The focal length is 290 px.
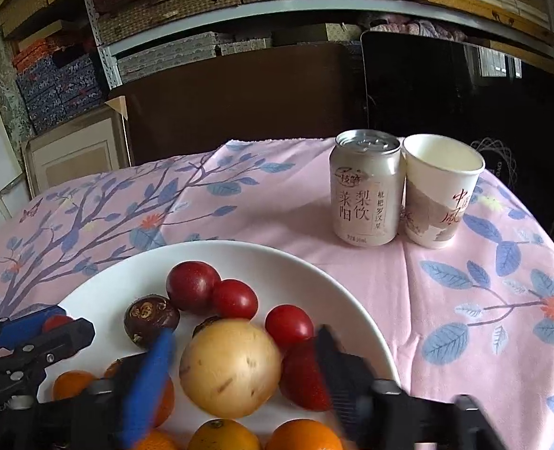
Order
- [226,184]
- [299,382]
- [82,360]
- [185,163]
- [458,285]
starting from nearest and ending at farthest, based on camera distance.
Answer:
[299,382] < [82,360] < [458,285] < [226,184] < [185,163]

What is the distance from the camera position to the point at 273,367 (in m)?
0.12

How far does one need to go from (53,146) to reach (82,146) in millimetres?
184

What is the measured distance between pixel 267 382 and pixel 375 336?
69 mm

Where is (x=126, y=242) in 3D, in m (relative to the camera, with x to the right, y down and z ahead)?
(-0.173, 0.018, 0.303)

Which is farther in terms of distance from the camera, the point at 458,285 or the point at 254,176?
the point at 254,176

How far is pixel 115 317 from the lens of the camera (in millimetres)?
198

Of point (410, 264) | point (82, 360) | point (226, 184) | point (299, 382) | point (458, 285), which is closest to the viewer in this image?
point (299, 382)

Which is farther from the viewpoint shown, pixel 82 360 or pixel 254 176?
pixel 254 176

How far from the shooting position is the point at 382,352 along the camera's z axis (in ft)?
0.45

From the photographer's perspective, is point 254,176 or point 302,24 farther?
point 302,24

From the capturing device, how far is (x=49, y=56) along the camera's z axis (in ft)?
2.88

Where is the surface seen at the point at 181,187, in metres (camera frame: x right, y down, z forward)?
(-0.128, -0.053, 0.374)

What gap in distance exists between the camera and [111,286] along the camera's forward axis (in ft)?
0.68

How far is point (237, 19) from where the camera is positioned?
0.83 metres

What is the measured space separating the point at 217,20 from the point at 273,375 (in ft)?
3.45

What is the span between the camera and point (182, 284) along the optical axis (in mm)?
185

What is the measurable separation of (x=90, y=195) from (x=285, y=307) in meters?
0.41

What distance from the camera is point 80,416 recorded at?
0.152 ft

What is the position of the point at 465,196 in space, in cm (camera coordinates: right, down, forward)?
(15.3, -2.7, 19.8)

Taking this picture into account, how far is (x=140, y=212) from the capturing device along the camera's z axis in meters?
0.35

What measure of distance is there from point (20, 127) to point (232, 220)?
4.983 ft

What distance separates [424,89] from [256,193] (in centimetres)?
77.7
